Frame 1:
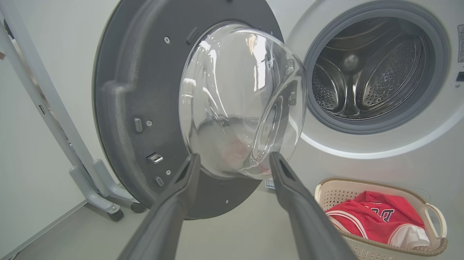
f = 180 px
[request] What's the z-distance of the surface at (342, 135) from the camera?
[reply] Around 55 cm
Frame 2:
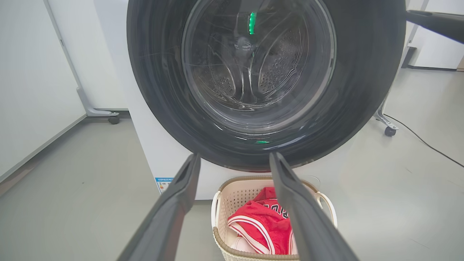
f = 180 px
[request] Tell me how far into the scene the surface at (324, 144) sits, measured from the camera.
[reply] Around 40 cm
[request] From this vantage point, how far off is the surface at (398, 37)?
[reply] Around 27 cm
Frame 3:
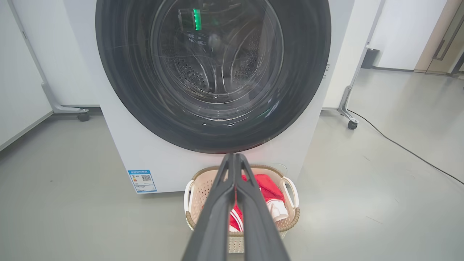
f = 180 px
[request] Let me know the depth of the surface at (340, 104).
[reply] Around 116 cm
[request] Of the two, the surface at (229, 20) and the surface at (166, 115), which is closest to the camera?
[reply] The surface at (229, 20)
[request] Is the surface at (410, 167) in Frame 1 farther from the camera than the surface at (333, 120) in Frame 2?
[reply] Yes
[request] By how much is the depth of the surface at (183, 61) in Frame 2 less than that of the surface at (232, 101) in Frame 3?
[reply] 11 cm
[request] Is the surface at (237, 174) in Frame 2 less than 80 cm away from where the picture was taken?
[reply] Yes
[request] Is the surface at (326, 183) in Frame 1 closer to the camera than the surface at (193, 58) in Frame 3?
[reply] No
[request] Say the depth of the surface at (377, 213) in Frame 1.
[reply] Around 51 cm
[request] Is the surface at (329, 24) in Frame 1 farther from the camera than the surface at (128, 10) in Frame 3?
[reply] Yes
